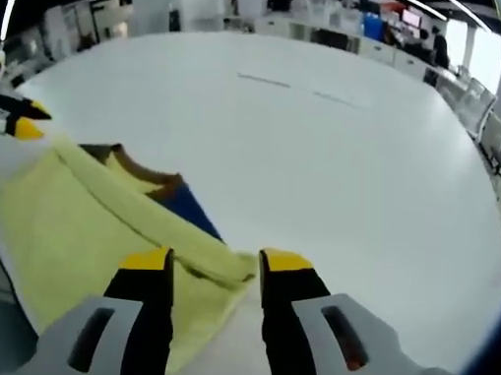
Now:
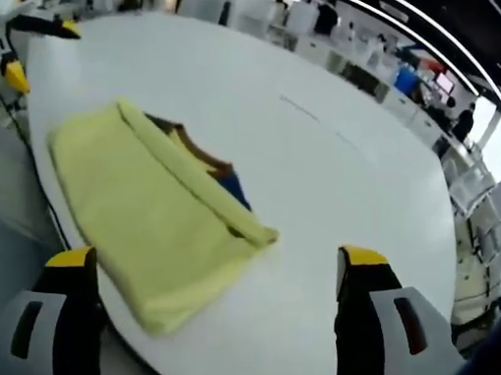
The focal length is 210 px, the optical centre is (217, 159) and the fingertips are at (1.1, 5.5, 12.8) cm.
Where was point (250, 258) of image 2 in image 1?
[225, 307]
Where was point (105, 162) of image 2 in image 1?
[43, 213]
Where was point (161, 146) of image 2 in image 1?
[95, 177]
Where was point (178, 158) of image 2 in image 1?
[113, 187]
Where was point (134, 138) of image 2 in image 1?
[69, 176]
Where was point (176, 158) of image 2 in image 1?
[110, 188]
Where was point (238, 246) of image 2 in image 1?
[204, 291]
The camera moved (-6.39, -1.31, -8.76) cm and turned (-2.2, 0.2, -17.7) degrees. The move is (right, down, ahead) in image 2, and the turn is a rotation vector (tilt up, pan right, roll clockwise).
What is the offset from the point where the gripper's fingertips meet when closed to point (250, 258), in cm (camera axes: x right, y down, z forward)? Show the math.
In image 1: (225, 307)
Lens distortion: too large to triangulate
Depth by eye ≈ 21.7 cm
Right of the camera ≈ 3.8 cm
Down from the camera ≈ 11.2 cm
Offset = (right, down, depth) − fingertips = (3.8, 11.2, 21.7) − (1.1, 5.5, 12.8) = (2.7, 5.7, 8.9) cm
Between the fingers? no
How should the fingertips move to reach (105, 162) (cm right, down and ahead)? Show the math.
In image 1: (43, 213)
Lens distortion: too large to triangulate
Depth by eye ≈ 27.5 cm
Right of the camera ≈ -16.3 cm
Down from the camera ≈ 0.5 cm
Offset = (right, down, depth) − fingertips = (-16.3, 0.5, 27.5) − (1.1, 5.5, 12.8) = (-17.4, -5.0, 14.7) cm
Between the fingers? no
